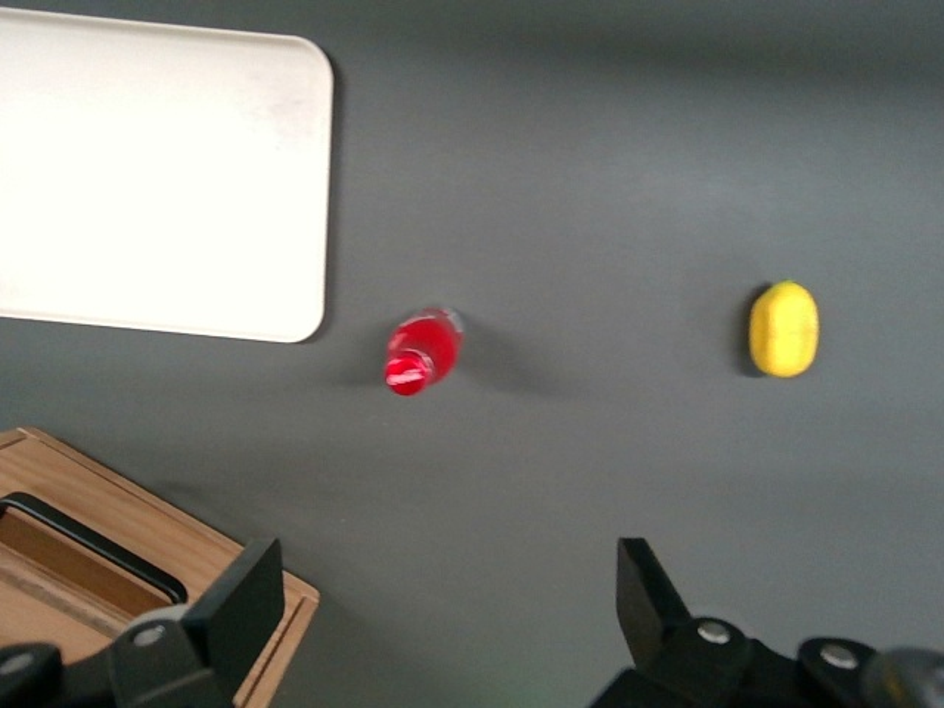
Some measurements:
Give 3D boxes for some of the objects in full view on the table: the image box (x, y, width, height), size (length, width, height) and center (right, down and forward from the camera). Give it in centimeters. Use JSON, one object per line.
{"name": "red bottle", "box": [385, 308, 78, 87], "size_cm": [4.7, 4.0, 18.5], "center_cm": [-3.2, -1.4, 44.9]}
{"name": "yellow lemon", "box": [749, 280, 70, 98], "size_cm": [8.1, 4.8, 4.8], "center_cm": [27.8, -2.6, 51.2]}

